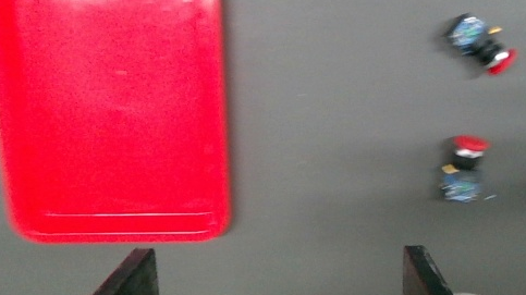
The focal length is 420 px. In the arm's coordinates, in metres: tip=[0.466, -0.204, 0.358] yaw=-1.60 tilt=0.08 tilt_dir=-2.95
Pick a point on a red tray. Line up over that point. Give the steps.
Red tray: at (104, 100)
Spot straight below the gripper: (295, 118)
Gap right in the picture: about -0.234 m
Gap up in the picture: about 0.027 m
Picture right, in the arm's axes = (cos(yaw), sin(yaw)) = (cos(-1.60), sin(-1.60)) = (-0.029, -1.000)
Picture up, in the arm's axes = (-sin(yaw), cos(yaw)) = (1.000, -0.029)
Move = gap right * picture right + gap up * picture up = -0.234 * (-0.029, -1.000) + 0.027 * (1.000, -0.029) = (0.034, 0.233) m
Goal = tip + move = (0.466, -0.204) + (0.034, 0.233) = (0.500, 0.029) m
Distance to move = sqrt(0.034^2 + 0.233^2) = 0.235 m
Lined up before moving (within 0.02 m)? 0.235 >= 0.02, so no
